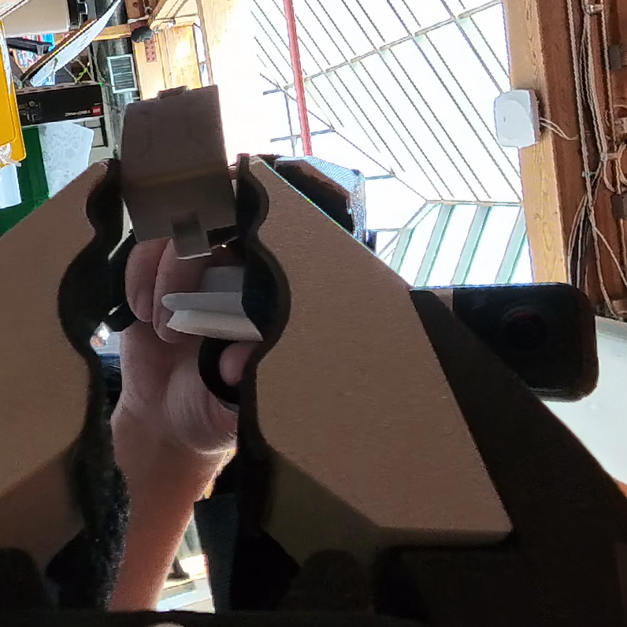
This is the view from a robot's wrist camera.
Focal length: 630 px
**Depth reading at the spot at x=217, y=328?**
about 18.7 centimetres

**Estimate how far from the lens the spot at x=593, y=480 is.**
about 7.9 centimetres

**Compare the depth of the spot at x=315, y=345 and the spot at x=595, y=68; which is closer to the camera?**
the spot at x=315, y=345

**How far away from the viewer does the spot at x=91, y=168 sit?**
about 11.6 centimetres

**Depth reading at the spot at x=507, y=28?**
about 287.8 centimetres

